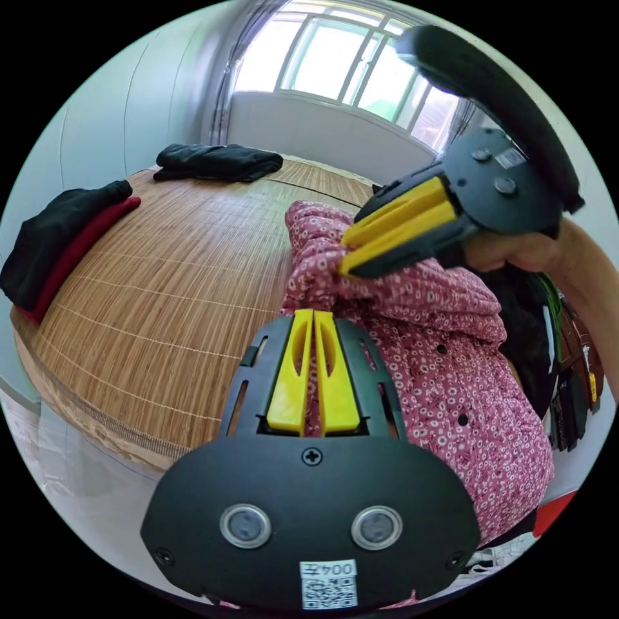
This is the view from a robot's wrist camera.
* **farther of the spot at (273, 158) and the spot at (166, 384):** The spot at (273, 158).
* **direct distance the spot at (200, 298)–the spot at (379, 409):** 25.1 cm.
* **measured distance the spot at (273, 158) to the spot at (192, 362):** 87.7 cm.
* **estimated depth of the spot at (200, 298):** 22.6 cm.
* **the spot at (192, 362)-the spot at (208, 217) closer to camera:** The spot at (192, 362).
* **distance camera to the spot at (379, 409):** 6.5 cm.
